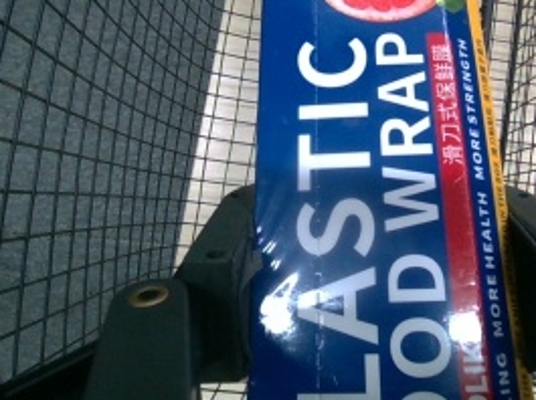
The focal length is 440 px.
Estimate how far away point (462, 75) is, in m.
0.091
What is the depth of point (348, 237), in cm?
8.4
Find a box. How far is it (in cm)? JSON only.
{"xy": [383, 326], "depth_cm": 7.9}
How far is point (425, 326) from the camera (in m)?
0.078
